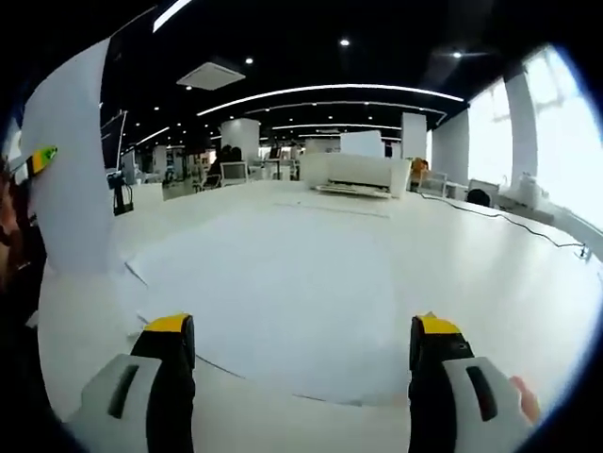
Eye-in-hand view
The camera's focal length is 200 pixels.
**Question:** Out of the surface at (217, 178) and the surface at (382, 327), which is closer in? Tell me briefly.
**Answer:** The surface at (382, 327), I think.

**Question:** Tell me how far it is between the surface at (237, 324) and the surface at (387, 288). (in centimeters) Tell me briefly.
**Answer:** Roughly 13.8 cm in a straight line.

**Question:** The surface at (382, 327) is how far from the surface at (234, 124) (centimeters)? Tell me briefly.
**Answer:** Close to 631.3 cm.

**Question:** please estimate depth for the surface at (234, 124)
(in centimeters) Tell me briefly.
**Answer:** Maybe 513.5 cm.

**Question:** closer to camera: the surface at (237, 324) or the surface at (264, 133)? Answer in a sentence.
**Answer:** The surface at (237, 324) sits closer.

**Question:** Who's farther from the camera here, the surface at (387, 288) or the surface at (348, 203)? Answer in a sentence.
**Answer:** I'd go with the surface at (348, 203).

